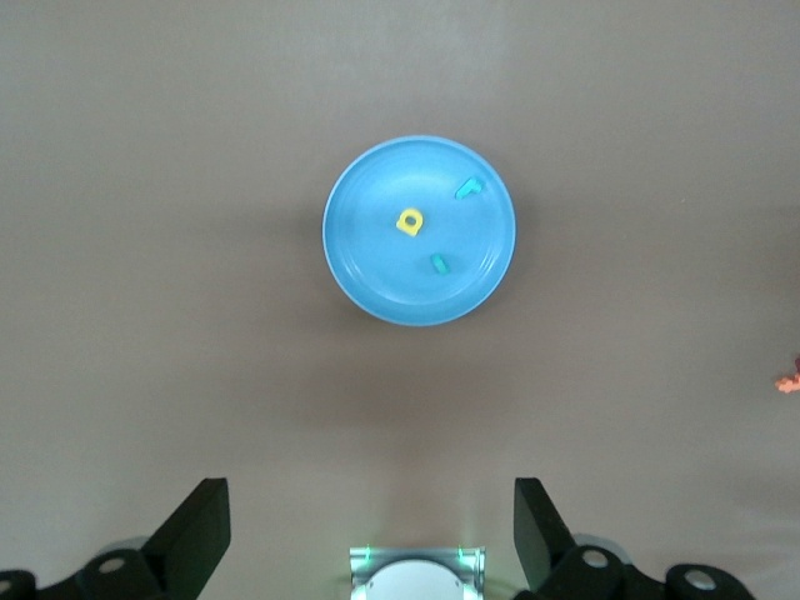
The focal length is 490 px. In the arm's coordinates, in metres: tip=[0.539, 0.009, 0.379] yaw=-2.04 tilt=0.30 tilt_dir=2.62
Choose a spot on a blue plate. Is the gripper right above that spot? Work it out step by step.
Blue plate: at (420, 230)
Where the gripper would land: (398, 228)
Gap right in the image ≈ 0.024 m
Gap up in the image ≈ -0.003 m
Image right, in the arm's axes = (cos(yaw), sin(yaw)) = (cos(-2.04), sin(-2.04)) = (-0.452, -0.892)
Image up, in the arm's axes = (-sin(yaw), cos(yaw)) = (0.892, -0.452)
Move = gap right * image right + gap up * image up = 0.024 * (-0.452, -0.892) + (-0.003) * (0.892, -0.452) = (-0.014, -0.020) m
Goal = tip + move = (0.539, 0.009) + (-0.014, -0.020) = (0.525, -0.011) m
Distance to move = sqrt((-0.014)^2 + (-0.020)^2) = 0.024 m
Lined up (within 0.02 m)? 0.024 >= 0.02, so no
